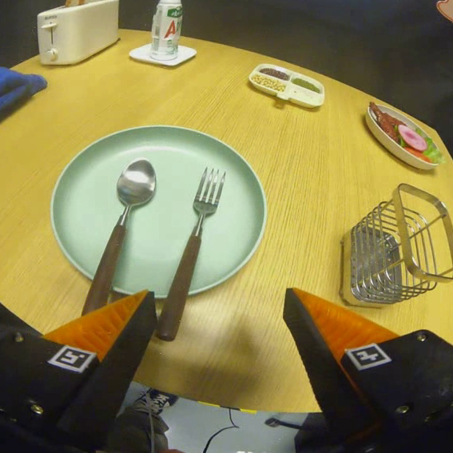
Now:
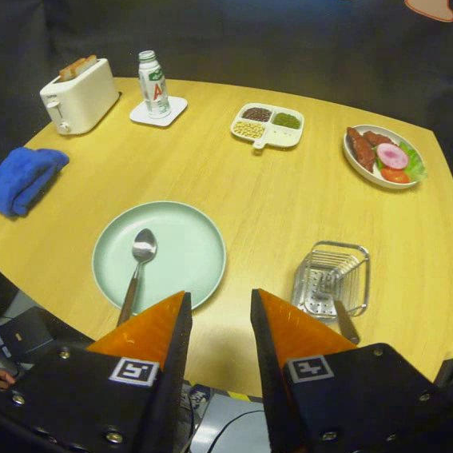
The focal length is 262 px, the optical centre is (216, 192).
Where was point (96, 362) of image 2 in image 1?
on the gripper
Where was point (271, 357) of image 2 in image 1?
on the gripper
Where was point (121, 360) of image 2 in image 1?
on the gripper
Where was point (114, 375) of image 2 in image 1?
on the gripper
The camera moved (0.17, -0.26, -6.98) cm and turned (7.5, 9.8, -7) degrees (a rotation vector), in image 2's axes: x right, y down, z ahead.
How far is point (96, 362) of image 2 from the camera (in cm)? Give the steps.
In image 1: it moves with the camera, so can't triangulate
Estimated depth ≈ 6.2 cm
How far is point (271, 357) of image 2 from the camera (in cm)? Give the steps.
In image 1: it moves with the camera, so can't triangulate
Estimated depth ≈ 7.9 cm
